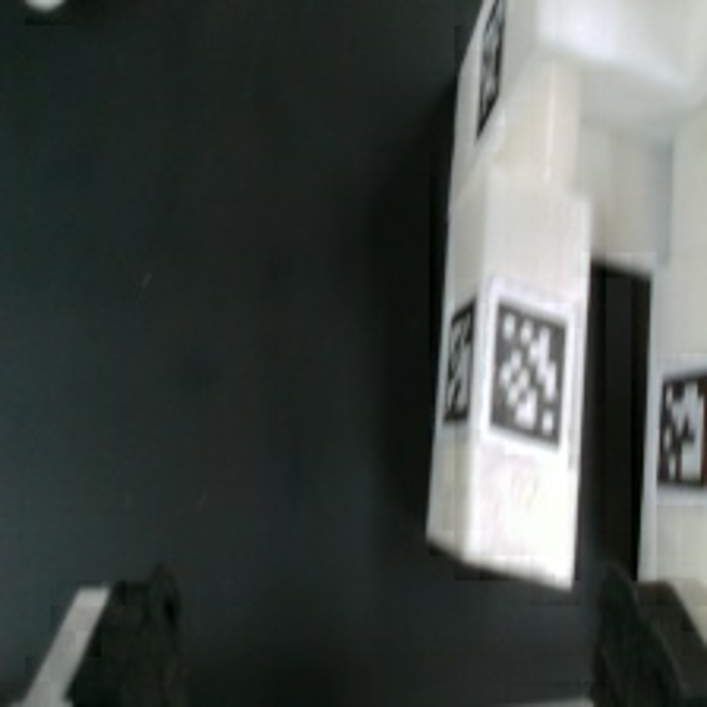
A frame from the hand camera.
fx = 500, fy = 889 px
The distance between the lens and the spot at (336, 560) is 5.9 inches.
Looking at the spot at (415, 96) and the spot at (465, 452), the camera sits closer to the spot at (465, 452).
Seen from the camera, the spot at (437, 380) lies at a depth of 6.2 inches.
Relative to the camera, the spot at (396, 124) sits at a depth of 6.5 inches.
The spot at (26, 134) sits 6.2 inches from the camera.
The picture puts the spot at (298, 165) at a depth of 6.3 inches.
